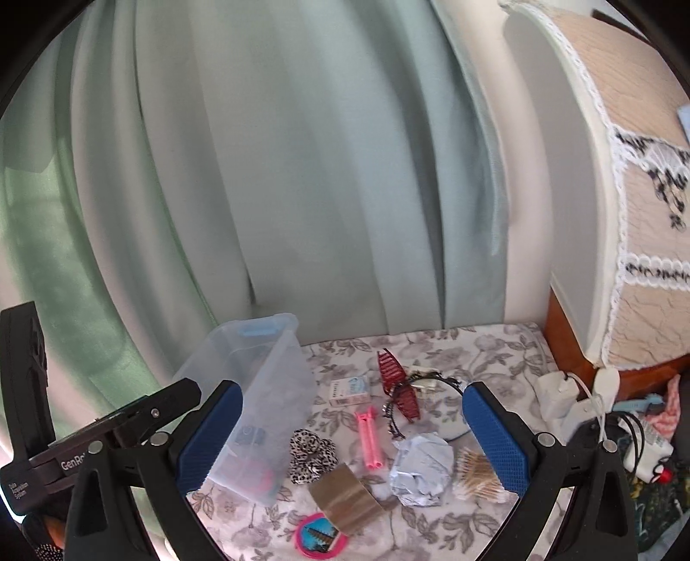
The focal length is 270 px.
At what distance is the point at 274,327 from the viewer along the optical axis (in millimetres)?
446

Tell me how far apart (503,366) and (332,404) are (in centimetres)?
30.5

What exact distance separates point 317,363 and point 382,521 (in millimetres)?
361

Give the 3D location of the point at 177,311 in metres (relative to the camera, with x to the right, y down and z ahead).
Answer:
(-0.346, 0.016, 0.444)

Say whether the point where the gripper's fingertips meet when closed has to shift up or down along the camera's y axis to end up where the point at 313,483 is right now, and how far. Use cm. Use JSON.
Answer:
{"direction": "down", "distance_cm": 17.0}

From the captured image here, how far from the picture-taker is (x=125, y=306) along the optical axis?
0.331 meters

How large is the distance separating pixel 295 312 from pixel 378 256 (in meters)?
0.221

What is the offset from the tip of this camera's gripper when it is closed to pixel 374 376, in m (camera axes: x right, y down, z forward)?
(0.042, 0.098, 0.347)

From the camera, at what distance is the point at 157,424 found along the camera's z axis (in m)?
0.093

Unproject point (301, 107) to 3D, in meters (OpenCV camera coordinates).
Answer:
(-0.073, -0.286, 0.303)

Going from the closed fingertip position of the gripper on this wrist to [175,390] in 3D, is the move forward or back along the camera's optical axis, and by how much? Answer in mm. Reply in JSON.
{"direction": "back", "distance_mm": 20}

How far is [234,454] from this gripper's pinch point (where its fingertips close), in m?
0.222

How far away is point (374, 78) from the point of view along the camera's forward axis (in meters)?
0.255

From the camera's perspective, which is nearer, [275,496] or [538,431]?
[538,431]

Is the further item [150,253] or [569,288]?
[150,253]

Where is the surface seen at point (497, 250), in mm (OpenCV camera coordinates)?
(204, -74, 324)

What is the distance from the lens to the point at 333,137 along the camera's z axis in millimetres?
325

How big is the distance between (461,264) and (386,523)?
1.314 ft

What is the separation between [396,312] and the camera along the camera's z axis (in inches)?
19.51

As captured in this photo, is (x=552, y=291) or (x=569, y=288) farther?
(x=552, y=291)

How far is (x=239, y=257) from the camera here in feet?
1.604

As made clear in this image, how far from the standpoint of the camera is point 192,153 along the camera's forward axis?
1.168 ft

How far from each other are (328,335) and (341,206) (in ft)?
0.961

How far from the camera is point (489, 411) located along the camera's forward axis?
0.261 feet

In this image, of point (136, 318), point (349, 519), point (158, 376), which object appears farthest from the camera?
point (158, 376)

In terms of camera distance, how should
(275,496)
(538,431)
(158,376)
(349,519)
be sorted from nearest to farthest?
(349,519)
(538,431)
(275,496)
(158,376)

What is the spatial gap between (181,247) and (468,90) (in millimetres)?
573
